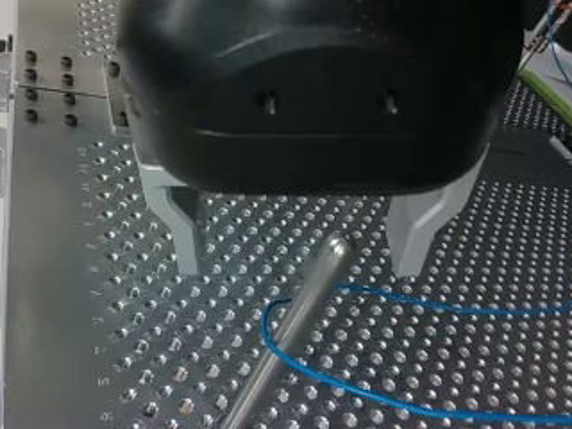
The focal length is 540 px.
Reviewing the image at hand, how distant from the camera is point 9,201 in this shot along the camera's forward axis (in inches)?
14.14

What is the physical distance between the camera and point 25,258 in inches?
13.00

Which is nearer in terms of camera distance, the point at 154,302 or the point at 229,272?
the point at 154,302

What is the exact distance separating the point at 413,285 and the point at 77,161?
284mm

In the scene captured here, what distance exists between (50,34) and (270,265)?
1.068 feet

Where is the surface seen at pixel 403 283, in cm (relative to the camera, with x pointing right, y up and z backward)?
(9.5, -5.6, -44.5)

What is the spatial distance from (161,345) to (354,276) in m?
0.17

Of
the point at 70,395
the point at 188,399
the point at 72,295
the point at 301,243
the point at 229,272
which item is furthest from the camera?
the point at 301,243

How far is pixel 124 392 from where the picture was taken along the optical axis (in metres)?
0.29

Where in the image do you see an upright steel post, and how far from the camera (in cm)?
(295, 317), 22.1 cm

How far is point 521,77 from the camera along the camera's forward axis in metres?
0.96

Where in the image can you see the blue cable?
(412, 406)

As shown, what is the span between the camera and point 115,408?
283 millimetres

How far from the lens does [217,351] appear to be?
332 millimetres

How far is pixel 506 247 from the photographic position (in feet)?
1.79

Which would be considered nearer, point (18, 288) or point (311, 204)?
point (18, 288)

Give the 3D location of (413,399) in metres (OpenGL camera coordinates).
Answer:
(0.085, -0.123, -0.362)

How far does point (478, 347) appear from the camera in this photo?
42.2 centimetres

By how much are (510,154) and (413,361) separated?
416 mm
